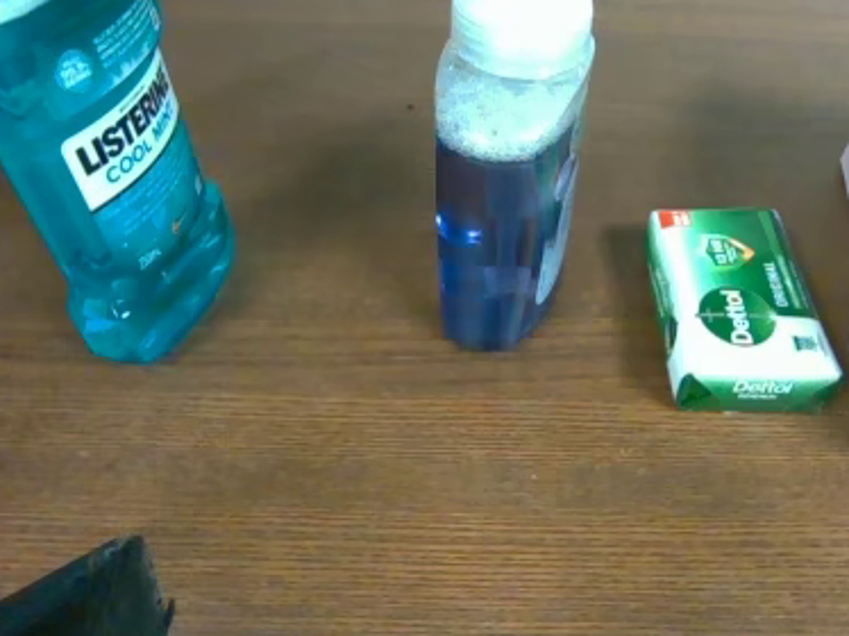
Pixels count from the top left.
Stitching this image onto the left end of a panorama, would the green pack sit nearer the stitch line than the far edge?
yes
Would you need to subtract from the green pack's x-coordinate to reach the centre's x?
yes
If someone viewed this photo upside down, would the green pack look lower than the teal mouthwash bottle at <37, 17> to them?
no
